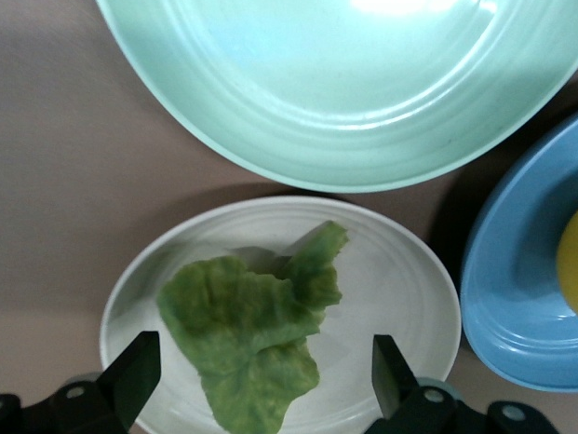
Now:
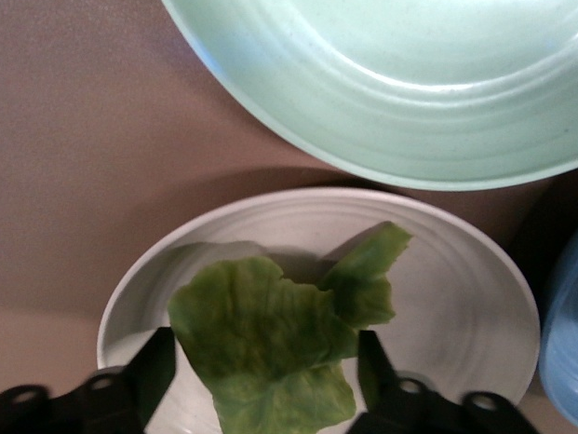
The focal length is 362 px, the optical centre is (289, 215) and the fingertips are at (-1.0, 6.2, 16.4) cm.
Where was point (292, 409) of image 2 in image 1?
[266, 381]
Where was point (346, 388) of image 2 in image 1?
[311, 362]
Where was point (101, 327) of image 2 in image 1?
[103, 322]
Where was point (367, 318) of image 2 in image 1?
[320, 301]
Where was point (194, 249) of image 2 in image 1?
[177, 251]
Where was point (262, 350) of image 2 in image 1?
[234, 330]
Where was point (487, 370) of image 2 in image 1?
[425, 337]
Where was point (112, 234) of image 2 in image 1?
[107, 245]
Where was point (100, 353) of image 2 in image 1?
[103, 342]
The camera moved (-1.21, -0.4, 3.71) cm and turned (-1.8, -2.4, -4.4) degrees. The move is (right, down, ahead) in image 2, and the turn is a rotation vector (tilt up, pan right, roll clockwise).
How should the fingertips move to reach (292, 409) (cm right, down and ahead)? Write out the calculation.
Match in image 1: (266, 381)
Lens distortion: small
Without the rotation = (266, 381) rotated by (1.8, 2.4, 4.4) degrees = (269, 365)
Shift in y = 365 - 409 = -44 px
Pixels from centre = 365 - 215 = 150 px
Depth = (focal length · move down - pixels from centre · move ahead) / shift = (362 · (-0.4) - 150 · 3.71) / (-44) = (-144.8 - 556.5) / (-44) = -701.3 / (-44) = 15.9 cm
Right of the camera = (x - centre x) · depth / focal length = (292 - 289) · 15.9 / 362 = 0.1 cm
Down from the camera = (y - centre y) · depth / focal length = (409 - 215) · 15.9 / 362 = 8.5 cm
Offset = (right, down, depth) - fingertips = (0.1, 8.5, 15.9) - (-1.0, 6.2, 16.4) = (1.1, 2.3, -0.5) cm
Would closing now pinch that exact spot? no
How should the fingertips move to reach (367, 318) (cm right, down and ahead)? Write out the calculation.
Match in image 1: (320, 301)
Lens distortion: small
Without the rotation = (320, 301) rotated by (1.8, 2.4, 4.4) degrees = (329, 292)
Shift in x = 329 - 367 = -38 px
Pixels from centre = 329 - 289 = 40 px
Depth = (focal length · move right - pixels from centre · move ahead) / shift = (362 · (-1.21) - 40 · 3.71) / (-38) = (-438.02 - 148.4) / (-38) = -586.42 / (-38) = 15.4 cm
Right of the camera = (x - centre x) · depth / focal length = (367 - 289) · 15.4 / 362 = 3.3 cm
Down from the camera = (y - centre y) · depth / focal length = (318 - 215) · 15.4 / 362 = 4.4 cm
Offset = (right, down, depth) - fingertips = (3.3, 4.4, 15.4) - (-1.0, 6.2, 16.4) = (4.3, -1.8, -1.0) cm
Would closing now pinch that exact spot? maybe
